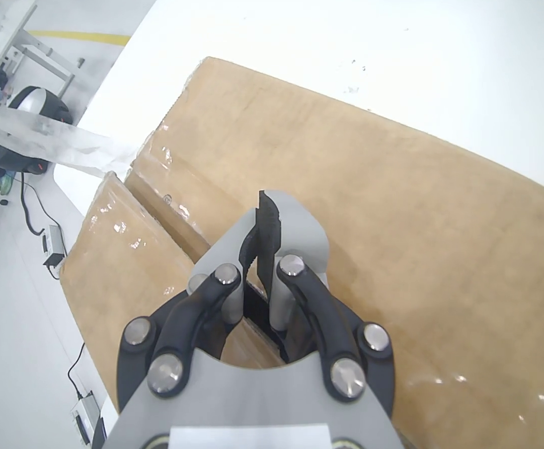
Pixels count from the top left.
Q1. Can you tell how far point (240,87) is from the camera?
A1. 16.2 cm

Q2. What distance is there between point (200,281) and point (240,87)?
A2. 14.0 cm

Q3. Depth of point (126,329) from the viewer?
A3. 7.2 cm

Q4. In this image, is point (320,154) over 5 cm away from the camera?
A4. yep

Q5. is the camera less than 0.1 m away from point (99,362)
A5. nope

